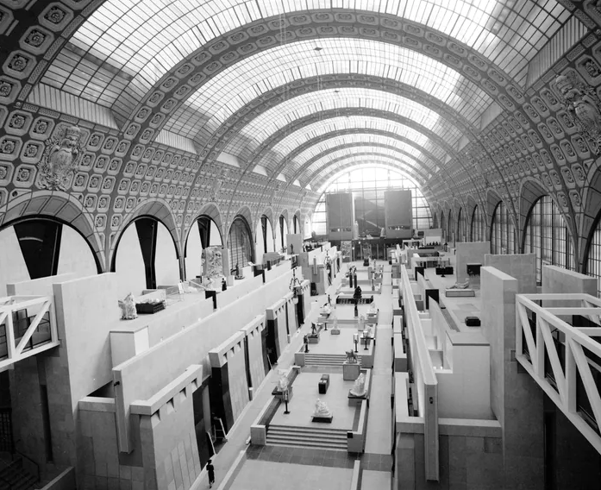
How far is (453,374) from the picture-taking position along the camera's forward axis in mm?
13352

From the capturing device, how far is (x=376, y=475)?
15.1m

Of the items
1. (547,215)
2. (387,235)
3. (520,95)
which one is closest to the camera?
(520,95)

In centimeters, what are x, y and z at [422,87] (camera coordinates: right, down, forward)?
(847, -1096, 3145)

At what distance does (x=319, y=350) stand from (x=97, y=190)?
51.7ft

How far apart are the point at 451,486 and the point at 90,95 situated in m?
21.9

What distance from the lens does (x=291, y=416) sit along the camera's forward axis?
1904 cm

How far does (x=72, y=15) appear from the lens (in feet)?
51.3

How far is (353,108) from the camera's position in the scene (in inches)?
1648

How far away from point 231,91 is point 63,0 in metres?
16.4

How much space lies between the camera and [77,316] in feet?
47.7

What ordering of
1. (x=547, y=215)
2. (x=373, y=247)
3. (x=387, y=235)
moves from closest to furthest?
(x=547, y=215) < (x=387, y=235) < (x=373, y=247)

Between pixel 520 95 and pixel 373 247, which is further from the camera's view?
pixel 373 247

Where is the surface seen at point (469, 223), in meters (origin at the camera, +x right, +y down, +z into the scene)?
(17.81, -2.23, 47.61)

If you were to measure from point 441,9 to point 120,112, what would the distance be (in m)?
16.5

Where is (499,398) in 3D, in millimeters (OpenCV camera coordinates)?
(5384, 4160, 12220)

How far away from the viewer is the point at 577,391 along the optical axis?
8797 millimetres

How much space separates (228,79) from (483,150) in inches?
687

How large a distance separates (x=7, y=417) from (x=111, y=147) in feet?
47.1

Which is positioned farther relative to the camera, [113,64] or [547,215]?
[547,215]

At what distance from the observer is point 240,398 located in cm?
2033

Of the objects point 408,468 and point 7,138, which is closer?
point 408,468

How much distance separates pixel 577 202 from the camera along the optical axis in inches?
816
